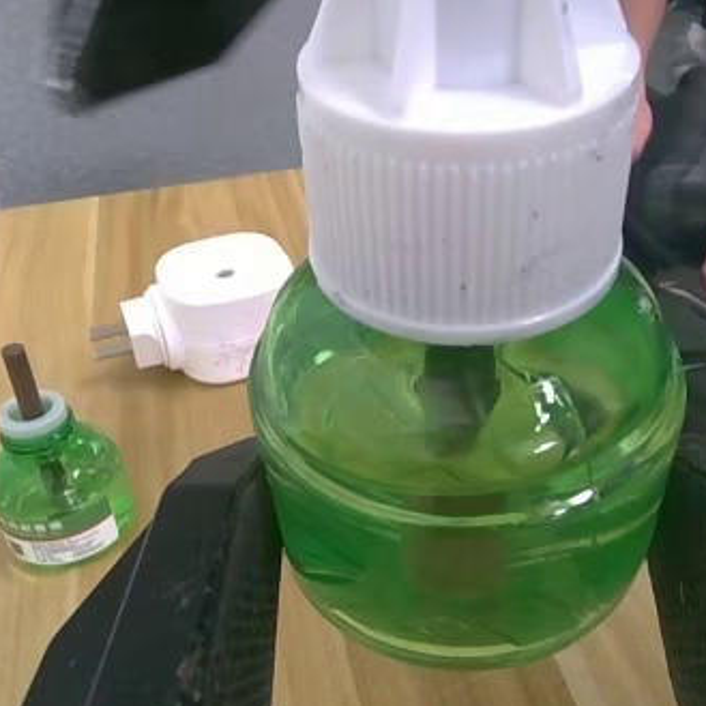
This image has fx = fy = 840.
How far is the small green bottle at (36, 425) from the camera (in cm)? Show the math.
Actual span ≈ 7.4 cm
Endpoints: (10, 345), (82, 561)
Apparent span = sqrt((82 - 10)^2 + (561 - 345)^2) = 228 px
Distance = focal length * actual span / apparent span = 840 * 7.4 / 228 = 27.3 cm
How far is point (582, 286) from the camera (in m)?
0.063
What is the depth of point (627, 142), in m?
0.060
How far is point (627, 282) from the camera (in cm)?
7.1
